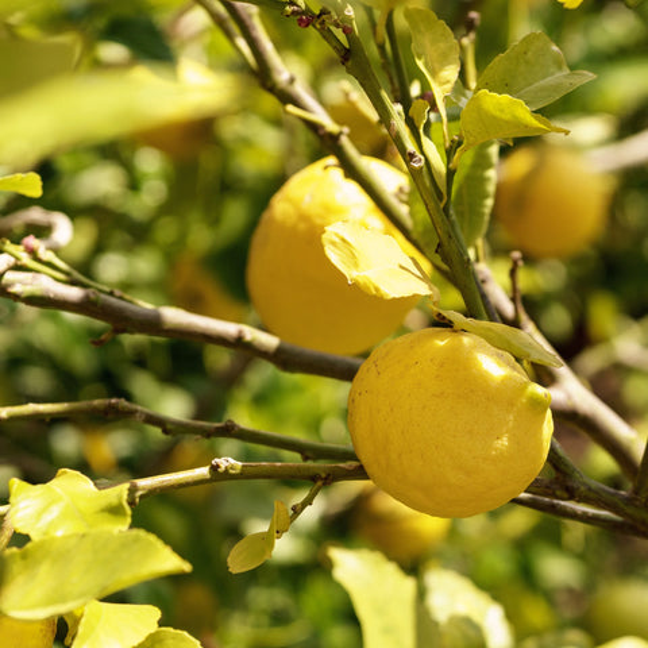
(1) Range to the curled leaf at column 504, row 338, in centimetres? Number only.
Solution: 43.8
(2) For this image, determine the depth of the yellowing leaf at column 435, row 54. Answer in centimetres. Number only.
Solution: 47.9
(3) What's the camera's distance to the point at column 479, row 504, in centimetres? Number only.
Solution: 46.7
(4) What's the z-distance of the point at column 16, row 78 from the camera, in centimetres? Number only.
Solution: 28.7
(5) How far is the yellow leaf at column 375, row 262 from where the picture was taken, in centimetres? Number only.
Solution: 43.5
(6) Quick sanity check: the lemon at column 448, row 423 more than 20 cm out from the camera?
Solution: yes
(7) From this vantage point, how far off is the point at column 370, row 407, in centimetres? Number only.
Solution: 47.6
